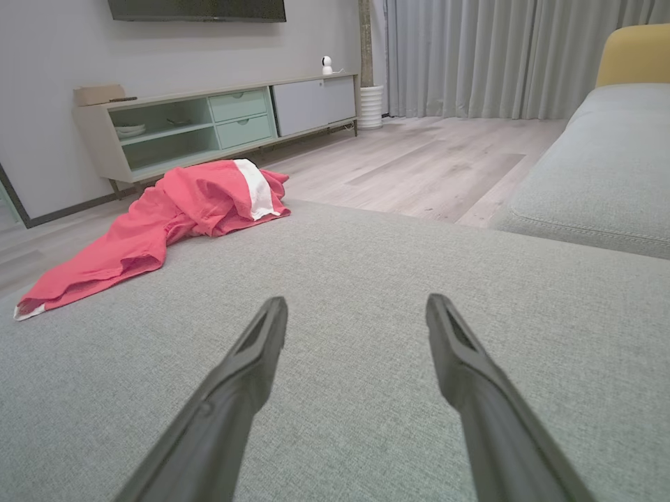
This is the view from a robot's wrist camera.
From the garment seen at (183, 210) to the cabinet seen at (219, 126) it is 184 centimeters.
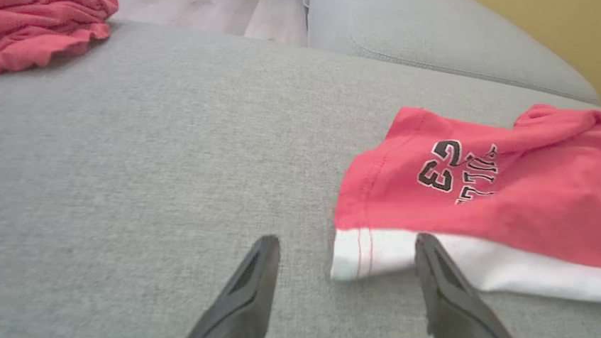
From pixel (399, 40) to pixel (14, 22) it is 52 centimeters.
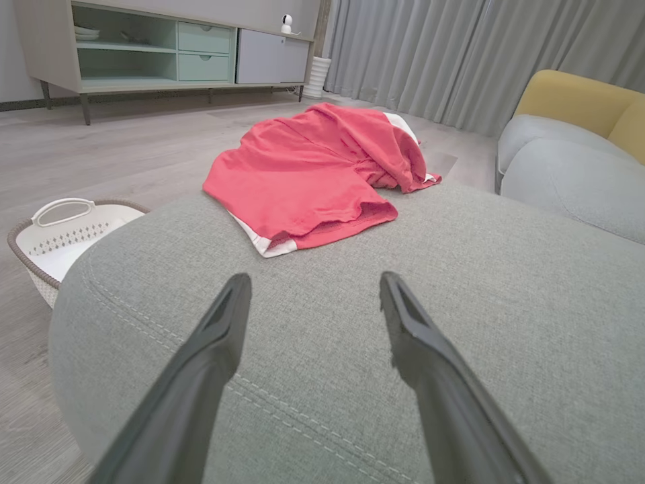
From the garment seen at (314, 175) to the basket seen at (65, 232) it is 58 centimeters.
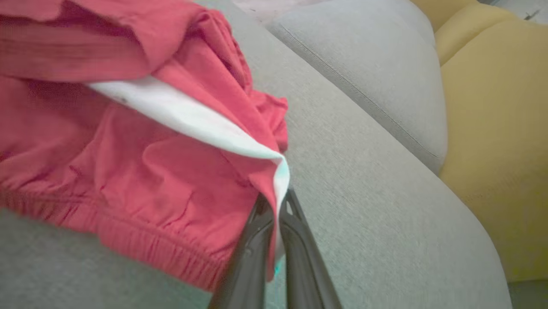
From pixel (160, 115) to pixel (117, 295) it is 10 centimeters.
